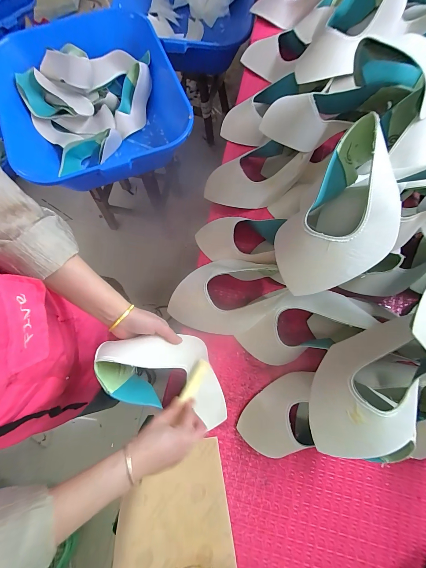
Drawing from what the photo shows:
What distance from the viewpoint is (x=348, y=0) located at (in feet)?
1.507

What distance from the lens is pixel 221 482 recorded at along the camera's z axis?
42.4 centimetres

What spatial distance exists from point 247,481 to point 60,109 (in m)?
1.168

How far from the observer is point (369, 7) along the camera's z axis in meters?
0.478

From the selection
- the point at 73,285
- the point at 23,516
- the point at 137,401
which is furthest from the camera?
the point at 137,401

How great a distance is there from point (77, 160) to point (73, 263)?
2.358ft

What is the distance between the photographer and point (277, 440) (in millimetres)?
408

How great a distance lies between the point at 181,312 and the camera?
481mm

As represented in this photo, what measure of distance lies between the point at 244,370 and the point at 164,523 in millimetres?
273

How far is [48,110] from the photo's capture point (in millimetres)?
853

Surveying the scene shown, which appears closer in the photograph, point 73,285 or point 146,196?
point 73,285

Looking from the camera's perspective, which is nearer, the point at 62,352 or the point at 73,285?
the point at 73,285

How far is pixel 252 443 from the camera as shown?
429 millimetres

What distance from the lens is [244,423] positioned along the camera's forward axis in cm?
44.0

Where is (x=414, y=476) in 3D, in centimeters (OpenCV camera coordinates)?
(35.2, 33.6, 43.9)

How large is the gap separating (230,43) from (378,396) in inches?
46.12

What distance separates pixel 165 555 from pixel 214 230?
22.49 inches

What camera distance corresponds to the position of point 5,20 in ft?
4.203

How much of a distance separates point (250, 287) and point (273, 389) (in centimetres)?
19.7

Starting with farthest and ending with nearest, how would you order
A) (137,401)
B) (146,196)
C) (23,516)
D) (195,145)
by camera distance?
1. (195,145)
2. (146,196)
3. (137,401)
4. (23,516)

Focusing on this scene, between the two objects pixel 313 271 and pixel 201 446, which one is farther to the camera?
pixel 201 446

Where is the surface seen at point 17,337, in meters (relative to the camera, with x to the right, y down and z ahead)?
(-0.206, 0.057, 0.265)

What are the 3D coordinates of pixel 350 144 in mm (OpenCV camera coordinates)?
(201, -203, 367)
